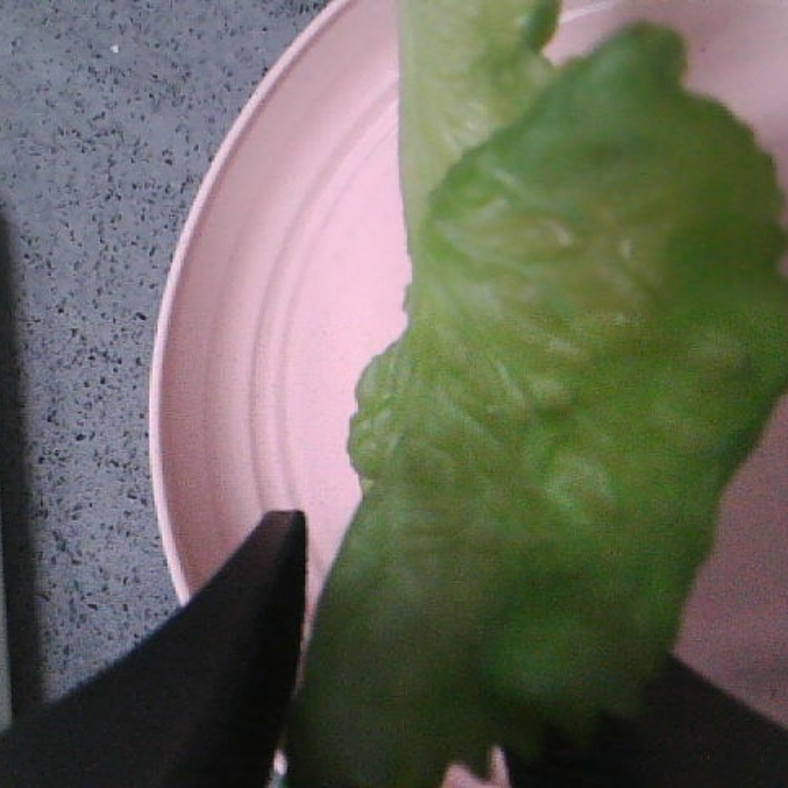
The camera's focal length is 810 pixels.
fingertips to the pink plate at (x=288, y=278) under 4 centimetres? (yes/no) No.
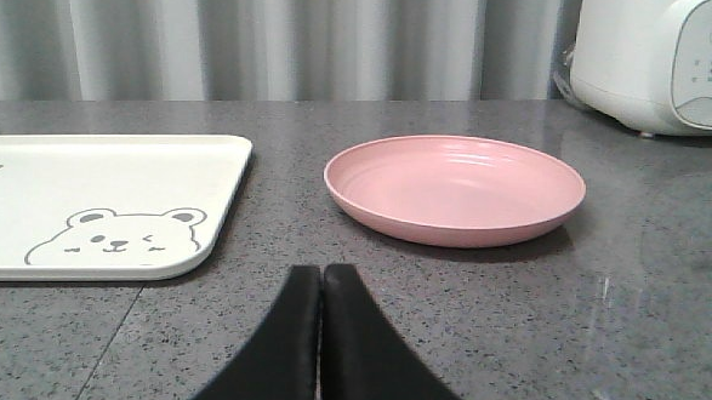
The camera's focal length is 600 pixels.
fingertips to the tray at (x=34, y=207) under 20 centimetres? (yes/no) No.
